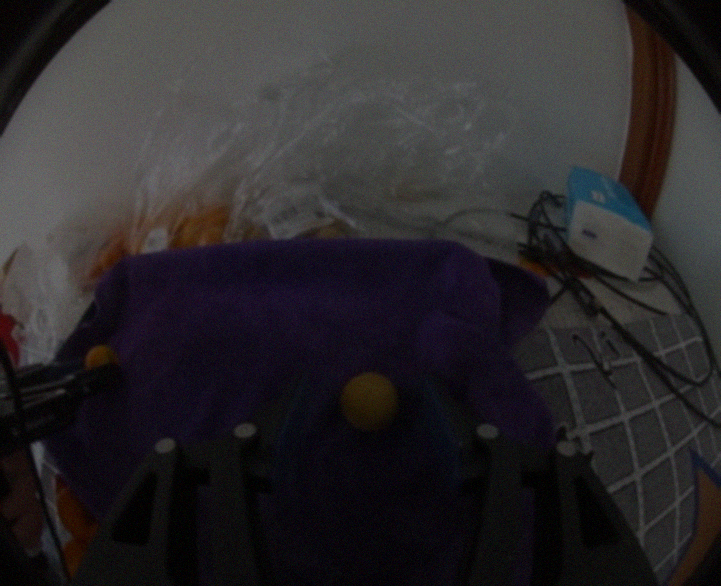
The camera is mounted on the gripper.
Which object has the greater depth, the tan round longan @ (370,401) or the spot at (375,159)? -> The spot at (375,159) is farther.
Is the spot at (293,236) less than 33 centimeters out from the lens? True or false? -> true
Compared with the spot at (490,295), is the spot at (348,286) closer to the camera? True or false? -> false
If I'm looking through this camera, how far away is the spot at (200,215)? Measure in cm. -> 24.7 centimeters from the camera.
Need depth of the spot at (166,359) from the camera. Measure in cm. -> 16.0 centimeters.
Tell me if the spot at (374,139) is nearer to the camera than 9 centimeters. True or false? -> false
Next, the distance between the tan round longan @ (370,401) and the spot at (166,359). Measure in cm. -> ~15.2 centimeters
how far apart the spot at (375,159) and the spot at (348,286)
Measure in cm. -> Looks like 12.9 centimeters.
